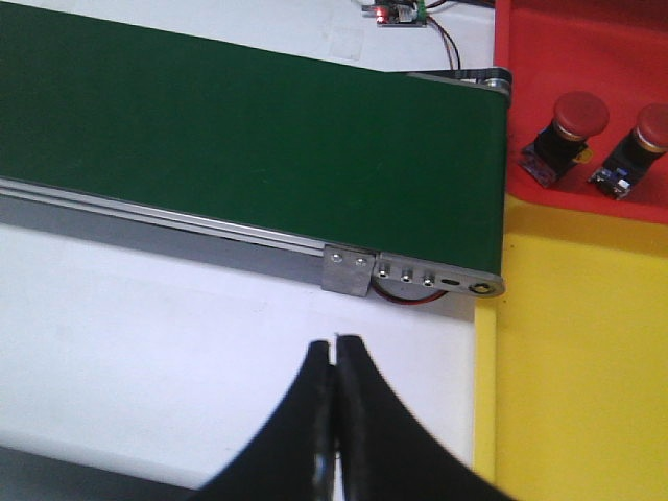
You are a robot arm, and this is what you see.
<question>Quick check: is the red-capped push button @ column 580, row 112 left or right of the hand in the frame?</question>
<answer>Right.</answer>
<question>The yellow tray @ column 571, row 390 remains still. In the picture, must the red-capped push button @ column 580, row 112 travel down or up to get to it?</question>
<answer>Down.</answer>
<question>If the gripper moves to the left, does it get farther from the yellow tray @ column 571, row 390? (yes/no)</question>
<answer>Yes.</answer>
